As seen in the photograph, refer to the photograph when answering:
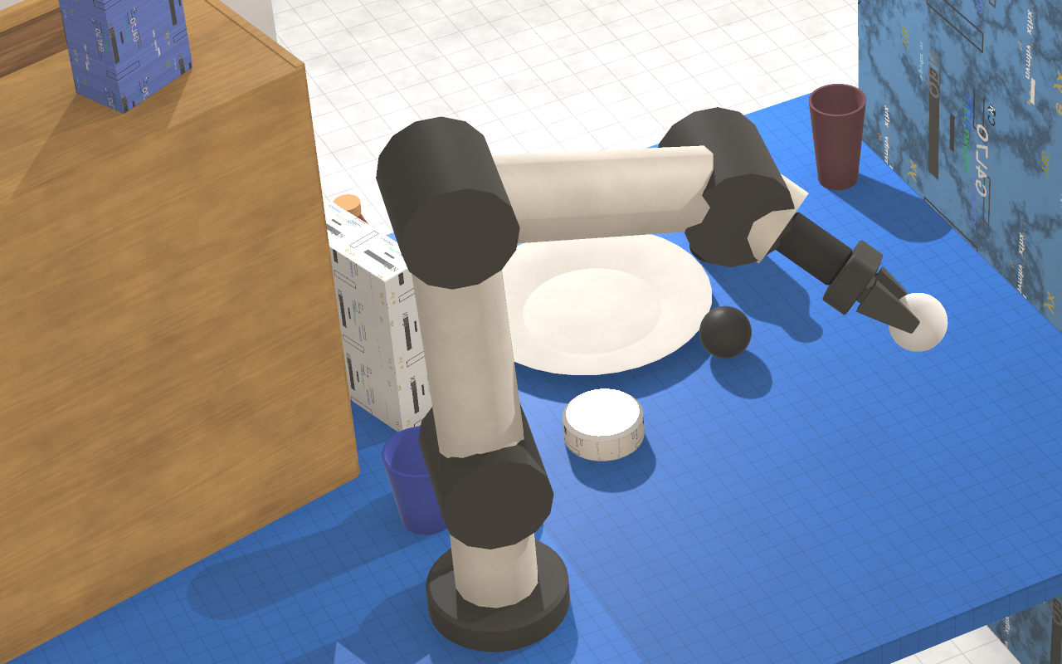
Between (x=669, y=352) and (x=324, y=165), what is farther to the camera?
(x=324, y=165)

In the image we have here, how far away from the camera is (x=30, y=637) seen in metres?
3.062

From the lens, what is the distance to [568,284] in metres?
3.470

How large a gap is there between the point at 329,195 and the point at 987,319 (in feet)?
5.383

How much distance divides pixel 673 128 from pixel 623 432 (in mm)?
375

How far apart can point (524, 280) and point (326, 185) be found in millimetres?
1384

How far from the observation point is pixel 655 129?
4869 millimetres

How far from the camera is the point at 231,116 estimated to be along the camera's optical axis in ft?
9.515

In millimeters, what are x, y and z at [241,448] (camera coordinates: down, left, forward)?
(117, 291, 3117)

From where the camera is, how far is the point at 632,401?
3.253m

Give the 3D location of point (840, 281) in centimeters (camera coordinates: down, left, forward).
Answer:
(-4.7, -29.2, 292.7)

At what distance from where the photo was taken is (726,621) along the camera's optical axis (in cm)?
303.4

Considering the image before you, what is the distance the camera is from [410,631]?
305.4cm

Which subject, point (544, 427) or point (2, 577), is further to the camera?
point (544, 427)

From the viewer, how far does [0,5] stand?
13.775ft

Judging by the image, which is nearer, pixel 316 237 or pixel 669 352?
pixel 316 237

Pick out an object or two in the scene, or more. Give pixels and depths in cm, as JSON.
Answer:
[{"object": "plate", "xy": [602, 303], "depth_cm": 343.9}, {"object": "can", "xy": [603, 425], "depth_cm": 322.6}]

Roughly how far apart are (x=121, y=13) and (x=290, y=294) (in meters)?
0.366
